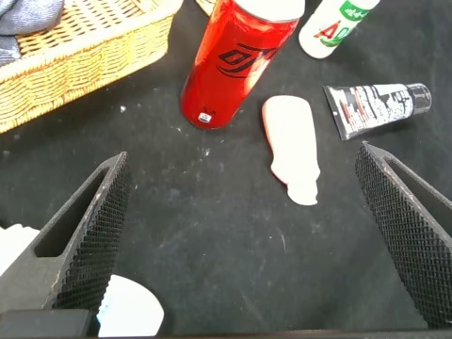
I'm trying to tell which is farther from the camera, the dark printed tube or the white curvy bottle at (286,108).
dark printed tube

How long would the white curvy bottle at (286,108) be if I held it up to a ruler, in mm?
116

